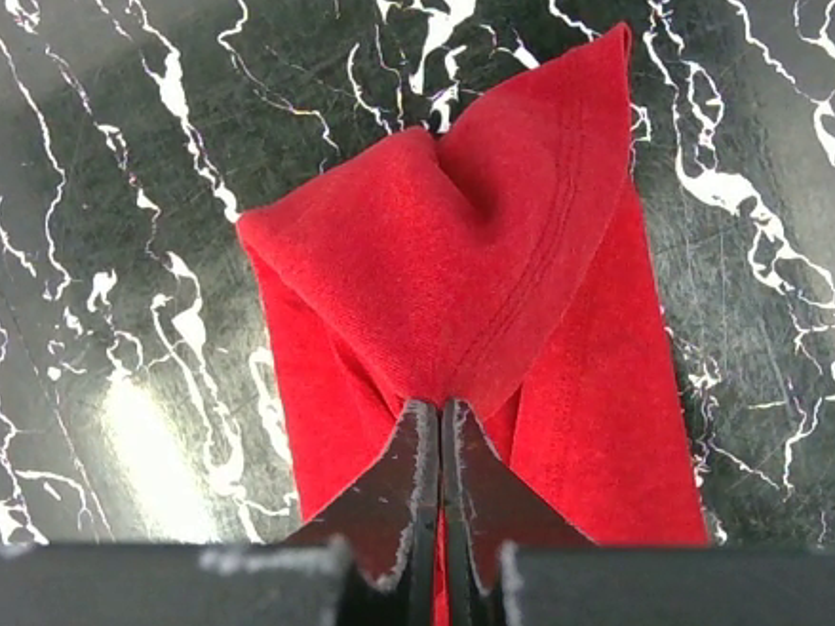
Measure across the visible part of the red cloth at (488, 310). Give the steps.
Actual span ≈ 16.8 cm
Edges: (273, 343), (652, 285)
Span in the image = √((652 − 273)² + (343 − 285)²) = 383 px
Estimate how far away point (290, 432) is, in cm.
34.3
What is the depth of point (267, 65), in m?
0.320
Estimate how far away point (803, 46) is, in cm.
28.6
